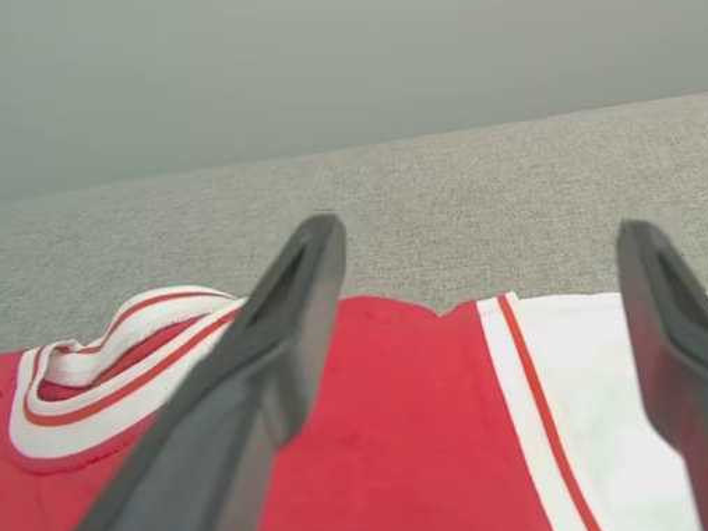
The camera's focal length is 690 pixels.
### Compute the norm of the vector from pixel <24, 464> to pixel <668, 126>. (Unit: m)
0.354 m

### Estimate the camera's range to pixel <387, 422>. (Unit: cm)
24.6 cm

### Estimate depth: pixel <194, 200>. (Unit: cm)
42.7 cm

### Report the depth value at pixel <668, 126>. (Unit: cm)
37.8 cm

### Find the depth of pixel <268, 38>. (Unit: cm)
63.5 cm

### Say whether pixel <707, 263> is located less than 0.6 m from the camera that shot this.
yes

